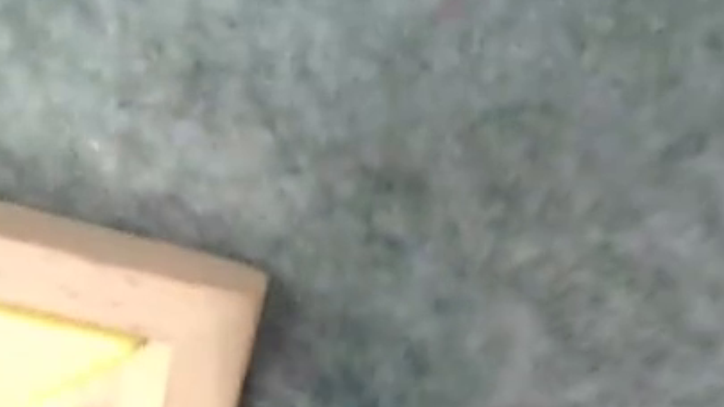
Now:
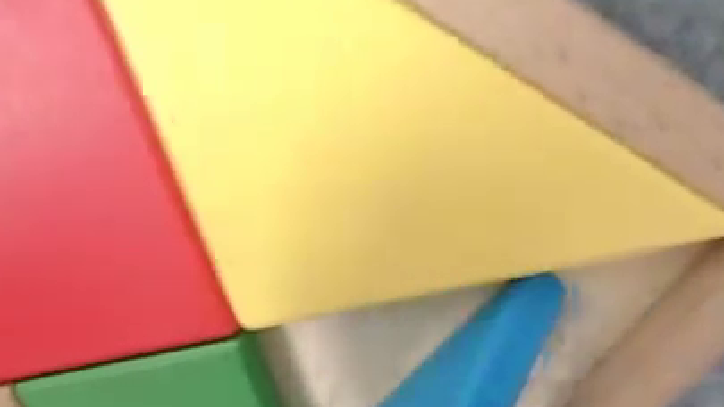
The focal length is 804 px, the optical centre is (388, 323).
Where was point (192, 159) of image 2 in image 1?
out of view
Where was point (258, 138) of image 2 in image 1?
out of view
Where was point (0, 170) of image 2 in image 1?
out of view
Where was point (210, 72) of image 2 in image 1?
out of view
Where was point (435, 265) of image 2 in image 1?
out of view
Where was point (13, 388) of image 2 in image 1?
out of view
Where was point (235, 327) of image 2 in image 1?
out of view
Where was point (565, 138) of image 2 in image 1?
out of view
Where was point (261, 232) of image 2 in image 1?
out of view
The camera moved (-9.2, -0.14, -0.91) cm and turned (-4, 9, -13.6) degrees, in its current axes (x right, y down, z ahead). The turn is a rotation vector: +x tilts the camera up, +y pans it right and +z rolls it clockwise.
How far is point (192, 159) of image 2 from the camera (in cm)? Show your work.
In image 1: out of view, so can't triangulate
Depth by eye ≈ 10.0 cm
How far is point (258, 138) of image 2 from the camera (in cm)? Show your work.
In image 1: out of view, so can't triangulate
Depth by eye ≈ 9.9 cm
